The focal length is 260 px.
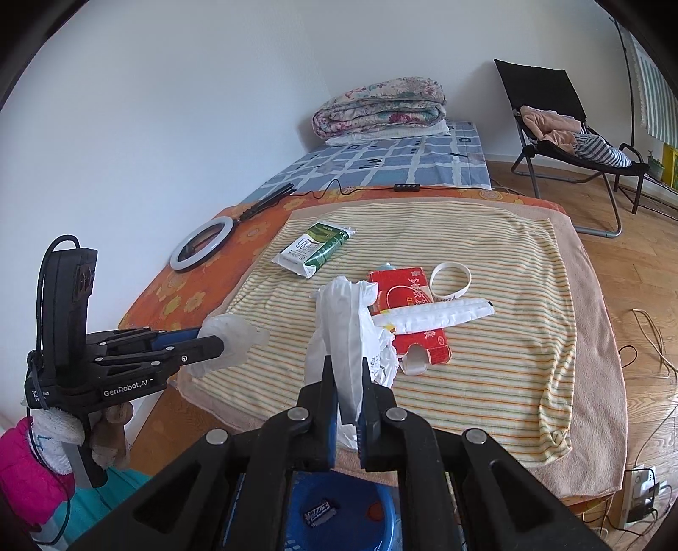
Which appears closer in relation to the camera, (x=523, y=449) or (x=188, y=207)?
(x=523, y=449)

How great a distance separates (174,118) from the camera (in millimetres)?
664

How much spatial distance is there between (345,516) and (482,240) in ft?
1.968

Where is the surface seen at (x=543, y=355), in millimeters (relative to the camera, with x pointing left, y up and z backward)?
(-243, -72, -236)

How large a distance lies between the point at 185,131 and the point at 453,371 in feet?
3.698

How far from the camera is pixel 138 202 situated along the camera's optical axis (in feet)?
2.130

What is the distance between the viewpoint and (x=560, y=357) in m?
0.228

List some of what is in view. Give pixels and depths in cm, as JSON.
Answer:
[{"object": "blue basket", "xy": [339, 509], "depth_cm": 40.8}, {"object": "white plastic bag", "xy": [348, 314], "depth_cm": 12.0}]

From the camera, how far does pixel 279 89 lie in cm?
111.2

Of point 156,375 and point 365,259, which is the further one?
point 365,259

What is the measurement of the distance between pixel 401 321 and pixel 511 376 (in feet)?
0.483

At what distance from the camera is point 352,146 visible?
124.8 cm

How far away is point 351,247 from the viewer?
1.575ft

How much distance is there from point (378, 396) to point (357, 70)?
81.51 inches

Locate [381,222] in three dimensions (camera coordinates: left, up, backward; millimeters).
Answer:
(-82, 146, -511)

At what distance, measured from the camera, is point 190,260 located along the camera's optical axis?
667 millimetres

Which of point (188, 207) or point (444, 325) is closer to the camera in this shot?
point (444, 325)

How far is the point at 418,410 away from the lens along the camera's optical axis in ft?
0.825
